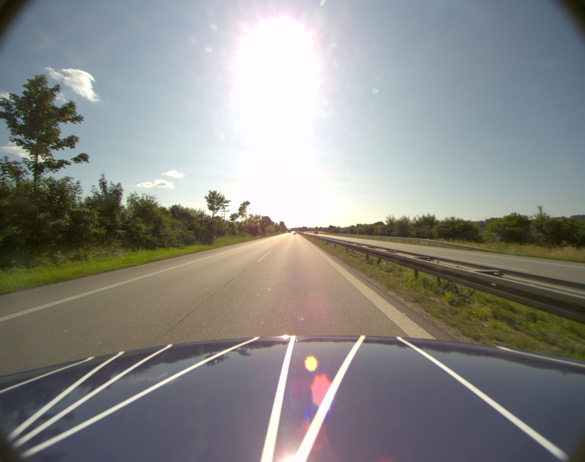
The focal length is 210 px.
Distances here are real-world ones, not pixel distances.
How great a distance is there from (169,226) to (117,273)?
12.9 metres

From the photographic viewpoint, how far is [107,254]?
1268cm

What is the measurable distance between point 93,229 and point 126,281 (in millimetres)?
8374

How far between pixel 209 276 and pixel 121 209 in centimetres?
1254

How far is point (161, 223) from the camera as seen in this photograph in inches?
788

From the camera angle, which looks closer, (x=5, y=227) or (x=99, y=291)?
(x=99, y=291)

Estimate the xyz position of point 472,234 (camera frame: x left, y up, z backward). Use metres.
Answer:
(-25.45, -0.16, -29.26)

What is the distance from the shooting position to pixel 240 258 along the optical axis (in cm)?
1277

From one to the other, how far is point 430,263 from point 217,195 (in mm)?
32676

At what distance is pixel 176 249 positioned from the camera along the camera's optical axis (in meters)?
20.0

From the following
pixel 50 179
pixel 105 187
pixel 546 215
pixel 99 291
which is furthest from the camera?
pixel 546 215

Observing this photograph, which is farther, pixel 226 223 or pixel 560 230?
pixel 226 223

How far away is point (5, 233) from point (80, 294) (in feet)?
22.3

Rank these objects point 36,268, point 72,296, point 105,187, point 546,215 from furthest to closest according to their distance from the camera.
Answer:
point 546,215 > point 105,187 > point 36,268 > point 72,296

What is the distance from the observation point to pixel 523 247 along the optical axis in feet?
68.4

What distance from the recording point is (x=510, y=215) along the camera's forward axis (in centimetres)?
2417

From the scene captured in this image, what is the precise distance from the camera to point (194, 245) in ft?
79.9

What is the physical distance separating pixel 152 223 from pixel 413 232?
45.6 m

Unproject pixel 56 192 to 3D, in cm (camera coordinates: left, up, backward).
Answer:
(1206, 209, -1044)

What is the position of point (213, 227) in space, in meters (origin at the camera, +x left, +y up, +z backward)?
(11.78, 0.92, -30.27)

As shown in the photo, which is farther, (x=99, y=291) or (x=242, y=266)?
(x=242, y=266)

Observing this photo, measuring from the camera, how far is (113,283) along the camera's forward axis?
23.7ft

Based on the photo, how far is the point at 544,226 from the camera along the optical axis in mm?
20321
